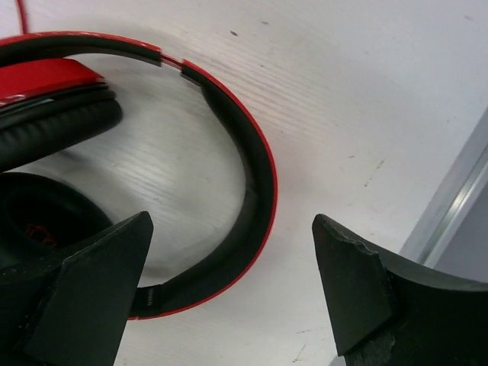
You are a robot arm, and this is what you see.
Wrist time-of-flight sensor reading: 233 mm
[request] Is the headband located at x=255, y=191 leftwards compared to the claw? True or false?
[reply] false
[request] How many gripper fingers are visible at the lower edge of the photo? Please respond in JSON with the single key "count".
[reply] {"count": 2}
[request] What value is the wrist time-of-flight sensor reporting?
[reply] 233 mm
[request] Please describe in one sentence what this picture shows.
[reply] A pair of black and red headphones lies on a pale, lightly marked surface, with two dark gripper fingers visible at the bottom of the view.
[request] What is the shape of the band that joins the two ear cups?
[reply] A curved arc
